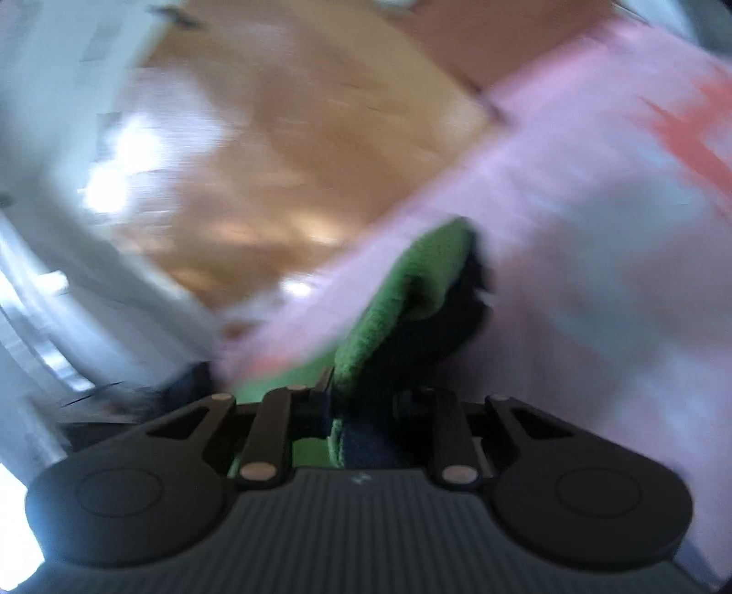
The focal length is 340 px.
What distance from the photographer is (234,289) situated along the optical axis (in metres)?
0.75

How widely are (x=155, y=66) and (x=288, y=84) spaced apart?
268 millimetres

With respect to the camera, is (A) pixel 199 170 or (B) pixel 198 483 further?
(A) pixel 199 170

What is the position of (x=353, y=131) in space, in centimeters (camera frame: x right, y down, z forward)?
(-2.5, -25.7, 43.6)

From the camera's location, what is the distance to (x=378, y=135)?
432 mm

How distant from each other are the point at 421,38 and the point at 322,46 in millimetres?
131

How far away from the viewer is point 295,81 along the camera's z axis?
395 millimetres

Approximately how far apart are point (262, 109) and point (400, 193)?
0.25 m

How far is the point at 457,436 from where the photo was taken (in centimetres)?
7.2

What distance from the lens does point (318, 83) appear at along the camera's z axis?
39.1 cm

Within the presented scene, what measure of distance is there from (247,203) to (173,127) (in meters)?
0.21

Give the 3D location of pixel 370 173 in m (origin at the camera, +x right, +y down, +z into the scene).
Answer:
(0.000, -0.207, 0.480)

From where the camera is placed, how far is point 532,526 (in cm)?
4.4

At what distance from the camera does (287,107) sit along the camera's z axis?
0.43m

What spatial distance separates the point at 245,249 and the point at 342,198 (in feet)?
0.83

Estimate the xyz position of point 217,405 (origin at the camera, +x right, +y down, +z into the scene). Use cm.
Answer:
(-4.1, 2.5, 8.3)

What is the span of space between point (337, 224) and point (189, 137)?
319mm

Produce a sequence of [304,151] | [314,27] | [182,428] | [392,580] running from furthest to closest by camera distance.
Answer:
[304,151]
[314,27]
[182,428]
[392,580]

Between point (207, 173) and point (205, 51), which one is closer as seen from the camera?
point (205, 51)

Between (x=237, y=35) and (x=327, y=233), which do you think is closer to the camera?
(x=237, y=35)

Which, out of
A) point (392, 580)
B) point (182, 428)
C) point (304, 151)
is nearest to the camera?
point (392, 580)

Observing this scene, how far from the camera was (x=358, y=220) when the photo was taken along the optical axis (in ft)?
1.79

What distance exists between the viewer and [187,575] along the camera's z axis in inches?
1.29
